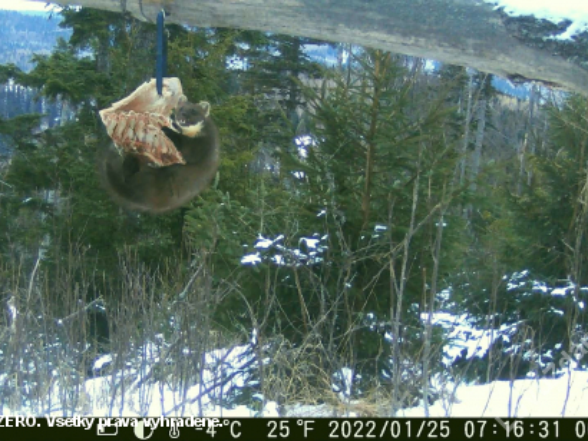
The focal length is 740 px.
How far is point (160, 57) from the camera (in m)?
3.027
